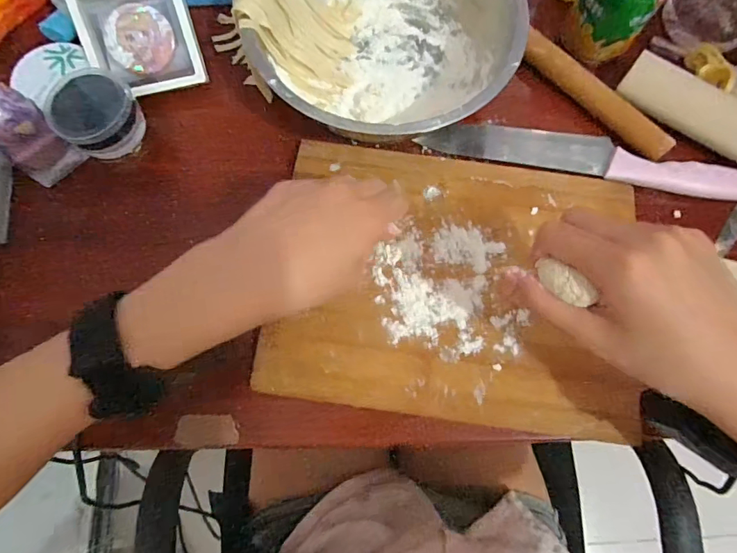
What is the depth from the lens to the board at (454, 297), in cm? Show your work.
Edges: (262, 332), (641, 392)
Real size parallel to the image plane ≈ 30.1 cm
Size in the image = √((641 − 262)² + (392 − 332)²) = 384 px
Focal length ≈ 460 px
Distance = focal length × real size ÷ size in the image = 460 × 30.1 ÷ 384 = 36.1 cm
